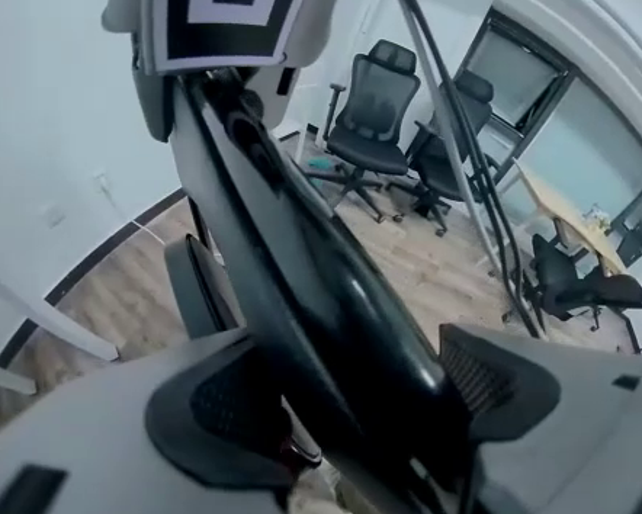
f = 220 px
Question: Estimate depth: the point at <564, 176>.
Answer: It's roughly 1.26 meters from the lens.

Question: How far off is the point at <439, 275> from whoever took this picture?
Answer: 1.39 meters from the camera.

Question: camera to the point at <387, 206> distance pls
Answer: Estimated at 1.67 meters.

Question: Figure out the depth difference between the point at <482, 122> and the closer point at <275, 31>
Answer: Around 1.13 meters deeper.

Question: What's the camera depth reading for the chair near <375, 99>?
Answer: Approximately 1.26 meters.

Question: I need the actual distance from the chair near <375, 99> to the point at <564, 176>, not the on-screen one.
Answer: Around 2.07 meters.

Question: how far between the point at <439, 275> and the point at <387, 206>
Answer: Estimated: 0.68 meters.

